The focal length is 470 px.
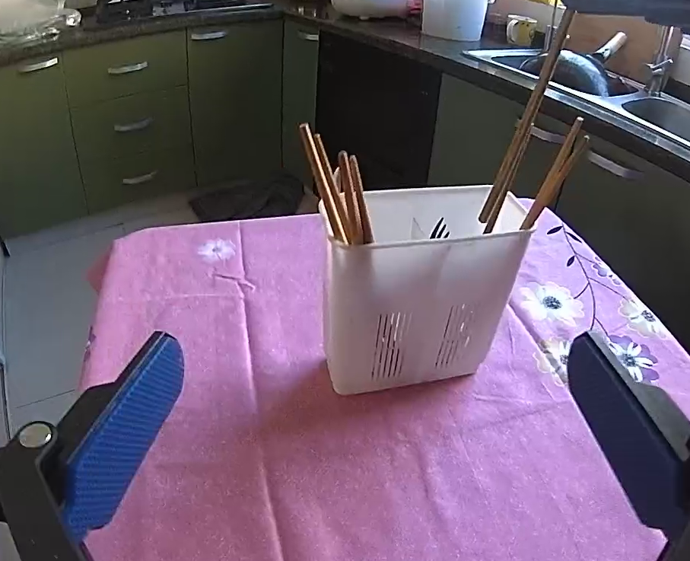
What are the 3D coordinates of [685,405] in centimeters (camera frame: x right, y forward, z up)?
(32.4, 35.7, -13.7)

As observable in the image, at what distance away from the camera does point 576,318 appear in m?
0.456

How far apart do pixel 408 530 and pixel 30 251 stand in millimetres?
1847

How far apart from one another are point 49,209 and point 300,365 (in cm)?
162.4

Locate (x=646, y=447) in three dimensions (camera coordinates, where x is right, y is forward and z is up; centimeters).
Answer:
(5.6, 7.2, -3.4)

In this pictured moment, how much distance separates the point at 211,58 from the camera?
5.107 feet

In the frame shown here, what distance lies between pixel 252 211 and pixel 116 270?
143.5 cm

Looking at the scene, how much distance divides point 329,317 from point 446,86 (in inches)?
36.15

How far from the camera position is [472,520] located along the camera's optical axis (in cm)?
29.6

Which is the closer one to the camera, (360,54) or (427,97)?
(427,97)

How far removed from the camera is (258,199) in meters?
1.937

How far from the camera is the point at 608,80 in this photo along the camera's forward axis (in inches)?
38.87

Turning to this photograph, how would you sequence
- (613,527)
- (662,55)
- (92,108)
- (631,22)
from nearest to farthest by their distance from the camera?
(613,527)
(662,55)
(631,22)
(92,108)

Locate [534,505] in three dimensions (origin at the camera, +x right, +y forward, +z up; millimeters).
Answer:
(135, 301, -173)

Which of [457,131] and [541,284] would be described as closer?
[541,284]

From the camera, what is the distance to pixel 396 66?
46.79 inches

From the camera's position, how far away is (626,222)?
0.785m

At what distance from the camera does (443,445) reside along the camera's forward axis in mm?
346

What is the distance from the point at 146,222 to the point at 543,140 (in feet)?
5.025

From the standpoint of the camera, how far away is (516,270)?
0.319m

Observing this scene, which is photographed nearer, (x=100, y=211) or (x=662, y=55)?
(x=662, y=55)

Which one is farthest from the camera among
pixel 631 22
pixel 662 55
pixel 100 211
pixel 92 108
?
pixel 100 211

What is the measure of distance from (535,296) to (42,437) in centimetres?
48.9
